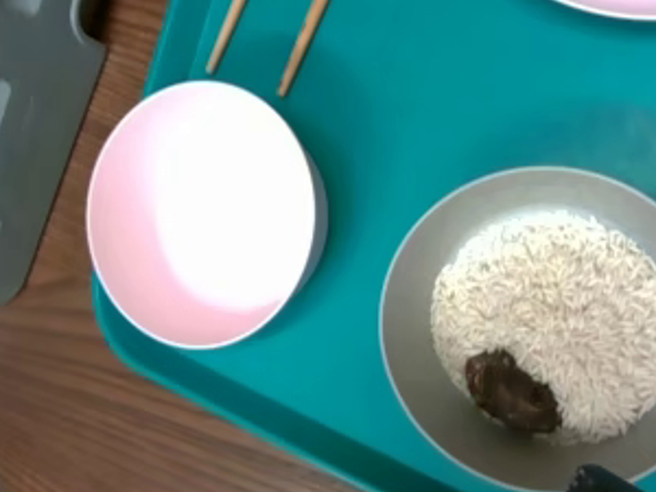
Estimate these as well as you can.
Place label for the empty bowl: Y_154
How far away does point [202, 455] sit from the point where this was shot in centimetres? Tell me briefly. 37.1 centimeters, roughly.
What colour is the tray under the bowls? Teal green
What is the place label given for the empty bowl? The place label for the empty bowl is Y_154.
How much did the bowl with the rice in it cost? I can't tell its price from the photo.
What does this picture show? A tray on a wooden surface holds an empty bowl, a pair of wooden sticks, and a grey bowl of rice with a dark brown lump in it, with part of another pink dish at the edge.
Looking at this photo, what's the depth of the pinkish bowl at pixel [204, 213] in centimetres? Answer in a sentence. It's 35.5 centimeters away.
